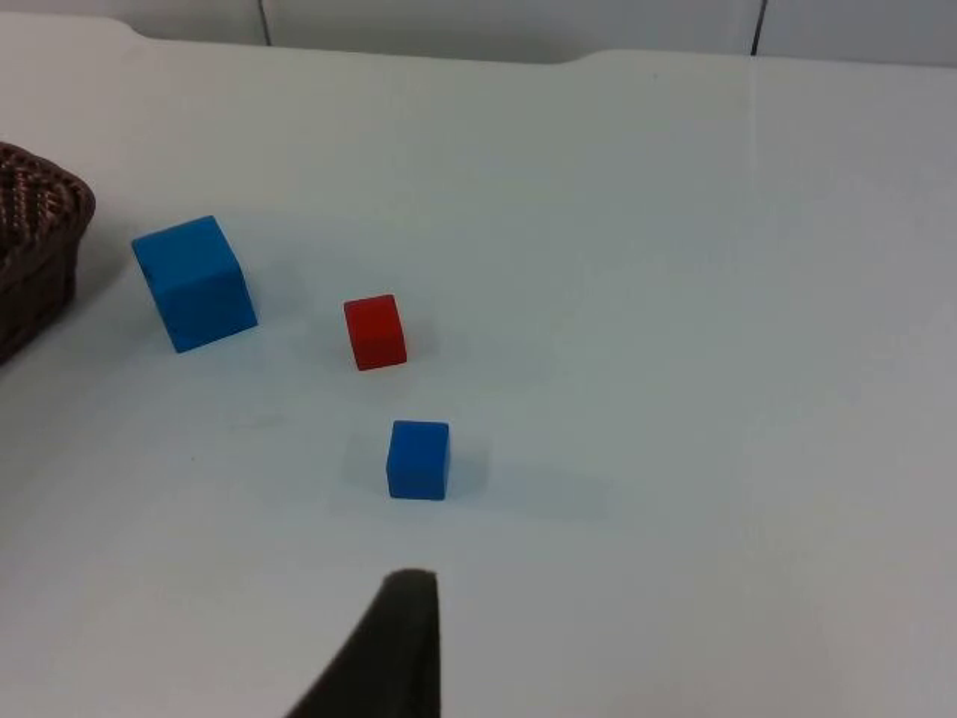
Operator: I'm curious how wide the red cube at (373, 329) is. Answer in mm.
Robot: Around 29 mm.
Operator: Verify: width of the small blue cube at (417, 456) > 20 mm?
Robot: Yes.
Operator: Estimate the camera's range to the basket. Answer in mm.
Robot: Around 486 mm.
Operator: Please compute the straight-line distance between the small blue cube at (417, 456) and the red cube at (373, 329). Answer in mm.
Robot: Around 91 mm.
